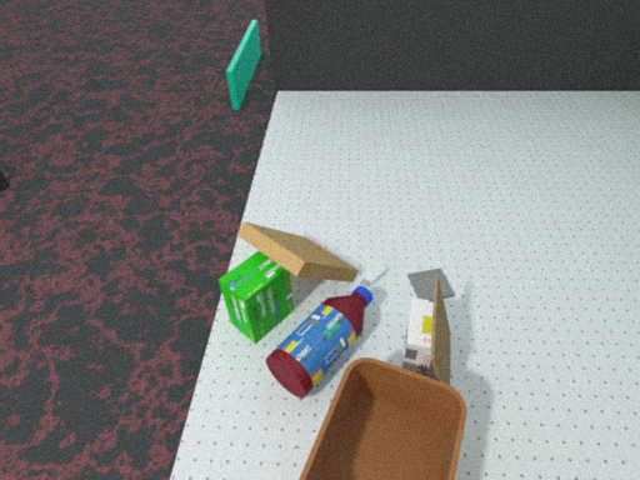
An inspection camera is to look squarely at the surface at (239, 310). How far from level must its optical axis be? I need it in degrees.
0 degrees.

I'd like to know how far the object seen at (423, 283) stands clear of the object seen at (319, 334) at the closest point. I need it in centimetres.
8.1 cm.

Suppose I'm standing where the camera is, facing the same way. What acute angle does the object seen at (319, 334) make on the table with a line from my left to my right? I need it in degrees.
50 degrees.

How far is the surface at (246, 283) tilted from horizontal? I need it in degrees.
0 degrees.

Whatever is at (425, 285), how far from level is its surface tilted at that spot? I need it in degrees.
0 degrees.

